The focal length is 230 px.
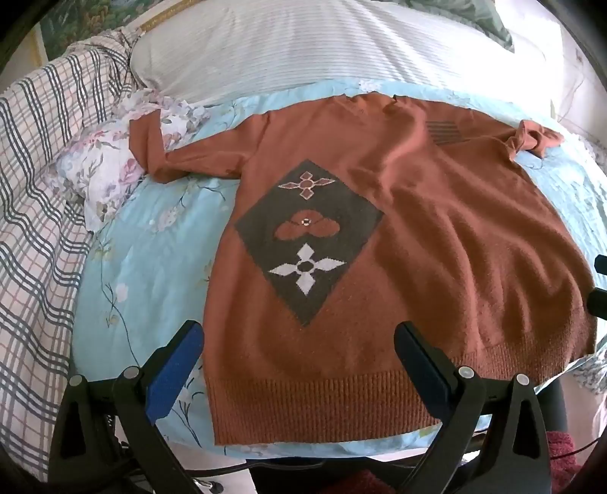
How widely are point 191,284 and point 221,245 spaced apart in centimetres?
5.8

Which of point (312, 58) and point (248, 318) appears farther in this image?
point (312, 58)

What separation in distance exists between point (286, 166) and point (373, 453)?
0.377 m

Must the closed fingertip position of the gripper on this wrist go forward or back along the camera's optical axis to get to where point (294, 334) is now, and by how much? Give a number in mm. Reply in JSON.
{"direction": "forward", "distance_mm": 59}

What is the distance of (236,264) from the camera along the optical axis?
248 mm

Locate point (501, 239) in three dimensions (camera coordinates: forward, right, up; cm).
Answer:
(19.5, 23.2, 1.9)

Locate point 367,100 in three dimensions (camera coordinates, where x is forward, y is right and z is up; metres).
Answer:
(0.412, 0.146, 0.335)

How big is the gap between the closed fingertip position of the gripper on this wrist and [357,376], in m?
0.079

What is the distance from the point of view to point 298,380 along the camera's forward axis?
16.7 cm

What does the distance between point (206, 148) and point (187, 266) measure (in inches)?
11.52

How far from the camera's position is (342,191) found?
0.951ft

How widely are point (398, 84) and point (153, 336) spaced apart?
2.436 feet

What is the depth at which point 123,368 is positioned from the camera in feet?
0.631

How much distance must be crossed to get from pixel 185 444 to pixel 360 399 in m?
0.177

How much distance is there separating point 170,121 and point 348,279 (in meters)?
0.589

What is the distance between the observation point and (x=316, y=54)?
0.437 metres

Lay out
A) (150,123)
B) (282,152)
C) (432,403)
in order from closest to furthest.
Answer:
(432,403), (282,152), (150,123)

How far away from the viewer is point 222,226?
0.300m

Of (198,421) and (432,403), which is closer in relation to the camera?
(432,403)

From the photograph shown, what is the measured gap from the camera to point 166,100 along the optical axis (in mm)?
515

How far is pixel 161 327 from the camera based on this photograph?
0.221m

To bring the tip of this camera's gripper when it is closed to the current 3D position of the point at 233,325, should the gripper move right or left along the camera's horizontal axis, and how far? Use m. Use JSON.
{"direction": "left", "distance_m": 0.060}

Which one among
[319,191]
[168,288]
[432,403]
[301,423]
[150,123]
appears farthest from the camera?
[150,123]

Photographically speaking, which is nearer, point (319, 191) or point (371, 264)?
point (371, 264)

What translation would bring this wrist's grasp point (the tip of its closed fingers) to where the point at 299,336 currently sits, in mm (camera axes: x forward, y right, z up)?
(58, 1, -32)

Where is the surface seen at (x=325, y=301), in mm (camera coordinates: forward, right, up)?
(204, 23, -40)

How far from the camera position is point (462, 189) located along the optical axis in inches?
10.32
